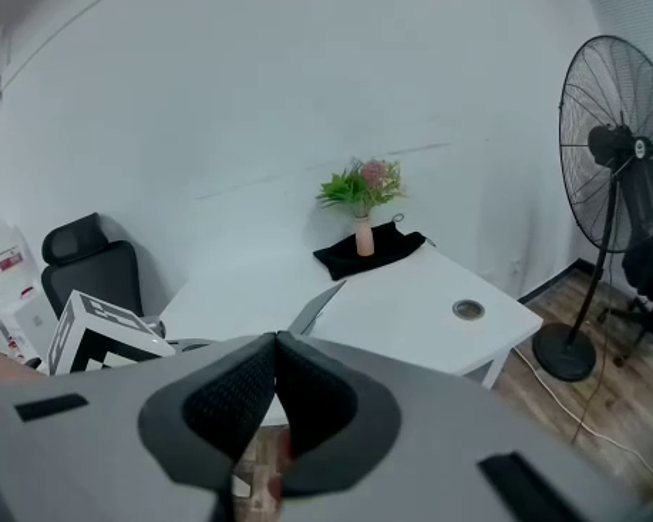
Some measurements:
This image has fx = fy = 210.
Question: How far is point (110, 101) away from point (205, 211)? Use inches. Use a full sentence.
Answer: The 3D distance between point (110, 101) and point (205, 211) comes to 24.0 inches.

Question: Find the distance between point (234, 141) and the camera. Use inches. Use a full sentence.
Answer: Looking through the camera, point (234, 141) is about 23.6 inches away.

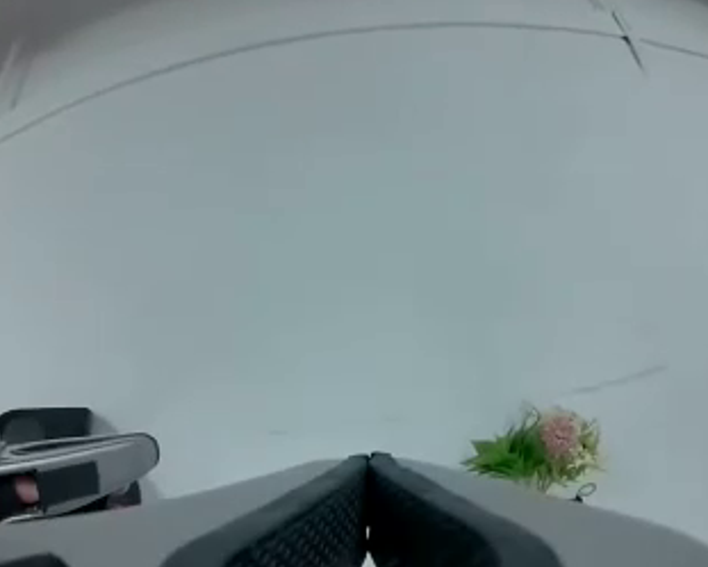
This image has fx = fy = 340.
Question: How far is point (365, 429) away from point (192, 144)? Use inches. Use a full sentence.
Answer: The 3D distance between point (365, 429) and point (192, 144) comes to 33.3 inches.

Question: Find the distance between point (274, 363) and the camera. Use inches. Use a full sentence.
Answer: Looking through the camera, point (274, 363) is about 29.2 inches away.

